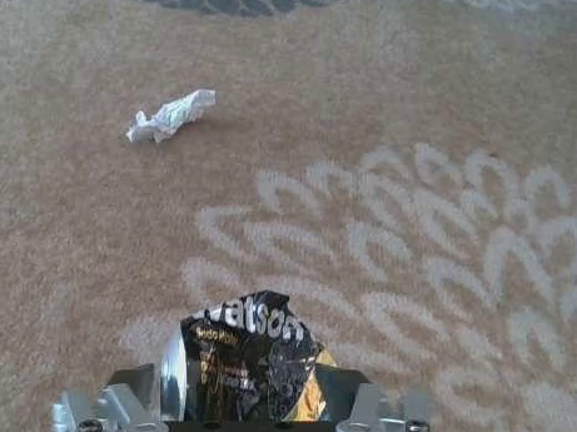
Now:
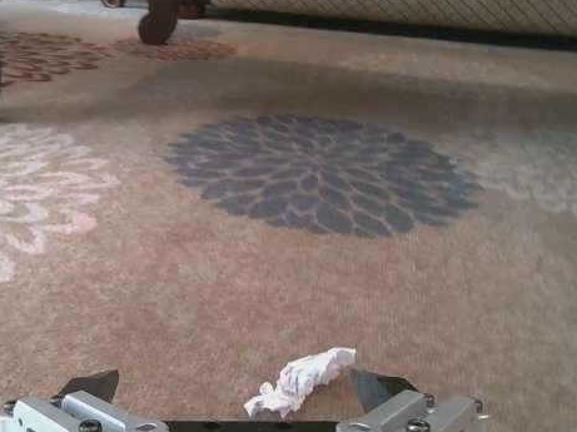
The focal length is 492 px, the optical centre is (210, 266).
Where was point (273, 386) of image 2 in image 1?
[154, 126]
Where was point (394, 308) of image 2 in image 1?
[262, 71]
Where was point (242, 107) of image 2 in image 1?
out of view
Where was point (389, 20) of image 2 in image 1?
out of view
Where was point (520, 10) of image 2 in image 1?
out of view
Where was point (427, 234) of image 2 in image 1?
[305, 14]
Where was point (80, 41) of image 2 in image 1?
out of view
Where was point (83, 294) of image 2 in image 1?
out of view
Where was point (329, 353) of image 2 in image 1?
[195, 94]
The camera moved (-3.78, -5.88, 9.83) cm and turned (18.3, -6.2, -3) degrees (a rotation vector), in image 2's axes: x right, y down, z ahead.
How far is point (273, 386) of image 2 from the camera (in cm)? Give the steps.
In image 1: (154, 126)
Lens distortion: small
With the camera's turn undone = (154, 126) rotated by (-18.3, 6.2, 3) degrees = (212, 286)
Shift in y = 286 - 386 = -100 px
Pixels from centre = 286 - 266 = 20 px
Depth = (focal length * move down - pixels from centre * move ahead) / shift = (492 * (-5.88) - 20 * 9.83) / (-100) = (-2892.96 - 196.6) / (-100) = -3089.56 / (-100) = 30.9 cm
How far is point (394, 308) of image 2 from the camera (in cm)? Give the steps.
In image 1: (262, 71)
Lens distortion: small
With the camera's turn undone = (262, 71) rotated by (-18.3, 6.2, 3) degrees = (317, 240)
Shift in x = 317 - 394 = -77 px
Pixels from centre = 317 - 210 = 107 px
Depth = (focal length * move right - pixels from centre * move ahead) / shift = (492 * (-3.78) - 107 * 9.83) / (-77) = (-1859.76 - 1051.81) / (-77) = -2911.57 / (-77) = 37.8 cm
